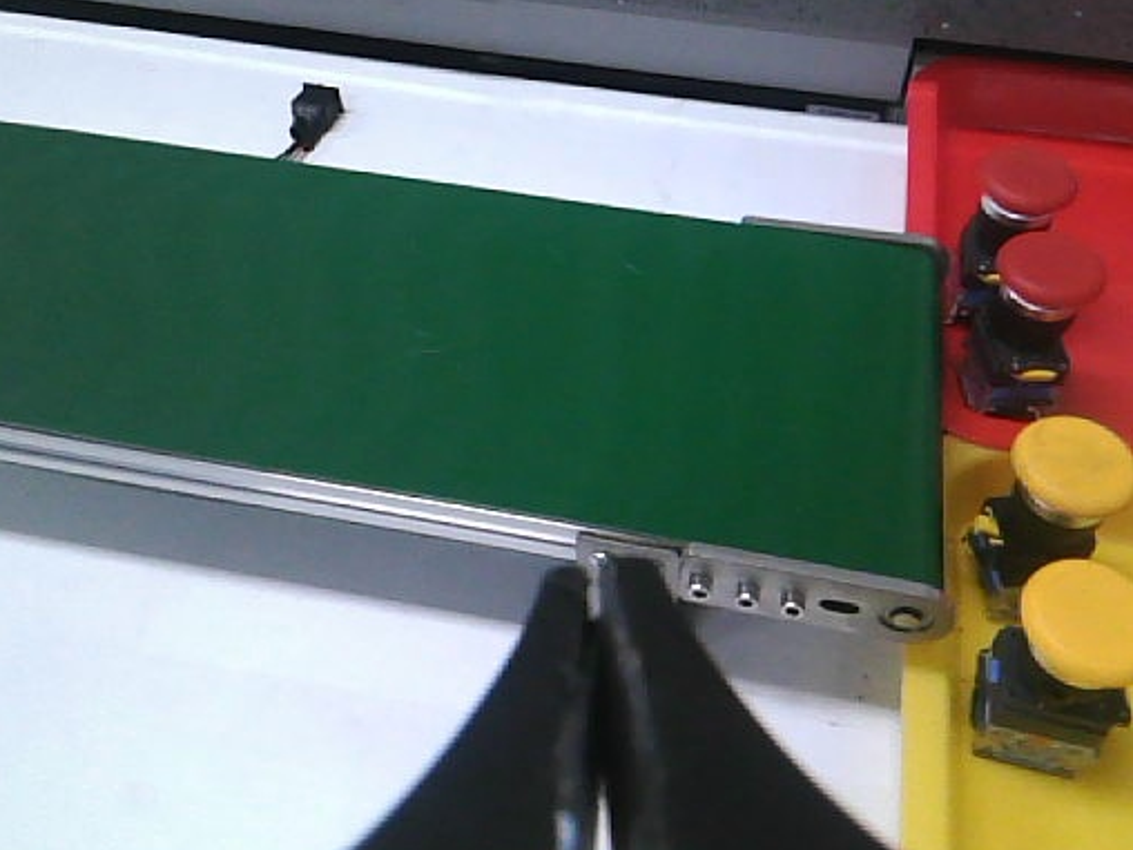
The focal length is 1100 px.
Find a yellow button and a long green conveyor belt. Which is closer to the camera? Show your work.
Yellow button: pixel (1093, 625), depth ≈ 30.2 cm
Long green conveyor belt: pixel (607, 369), depth ≈ 38.0 cm
Depths: 30.2 < 38.0
Closer: yellow button
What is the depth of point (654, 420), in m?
0.365
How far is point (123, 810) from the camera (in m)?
0.349
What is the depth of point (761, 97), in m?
0.599
